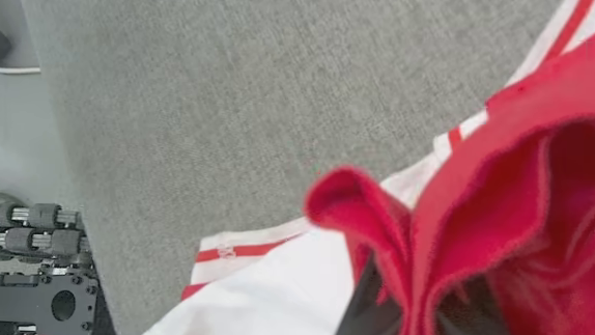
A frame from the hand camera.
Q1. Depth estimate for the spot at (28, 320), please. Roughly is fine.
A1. 48 centimetres.

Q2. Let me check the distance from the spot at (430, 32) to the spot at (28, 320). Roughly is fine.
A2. About 45 centimetres apart.

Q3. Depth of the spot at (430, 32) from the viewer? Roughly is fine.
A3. It's about 16 centimetres away.

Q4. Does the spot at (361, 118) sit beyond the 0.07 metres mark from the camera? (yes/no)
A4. yes

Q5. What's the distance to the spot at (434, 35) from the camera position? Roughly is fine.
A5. Approximately 16 centimetres.

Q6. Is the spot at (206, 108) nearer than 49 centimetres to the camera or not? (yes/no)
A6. yes

